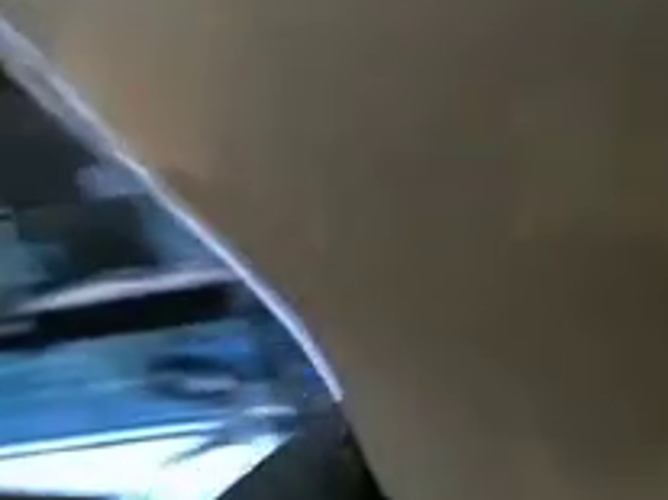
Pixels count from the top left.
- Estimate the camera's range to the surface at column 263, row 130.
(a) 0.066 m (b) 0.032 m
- (a) 0.066 m
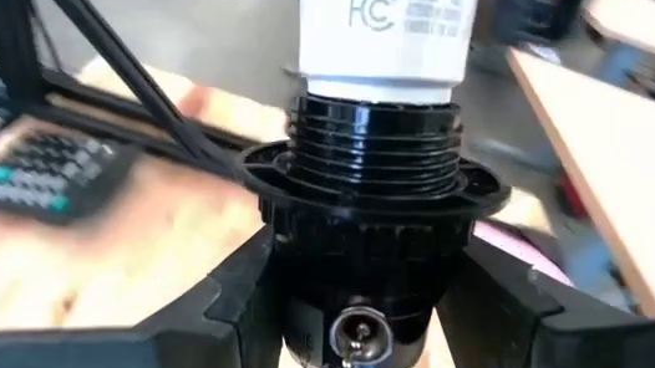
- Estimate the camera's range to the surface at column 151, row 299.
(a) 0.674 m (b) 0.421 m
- (b) 0.421 m
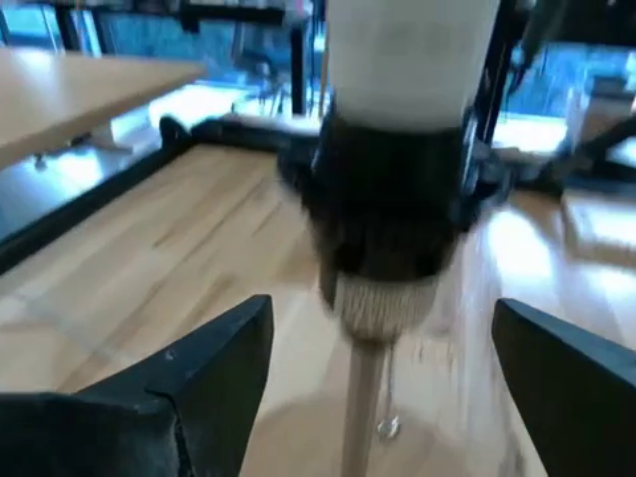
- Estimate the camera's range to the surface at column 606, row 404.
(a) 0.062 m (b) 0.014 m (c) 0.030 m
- (a) 0.062 m
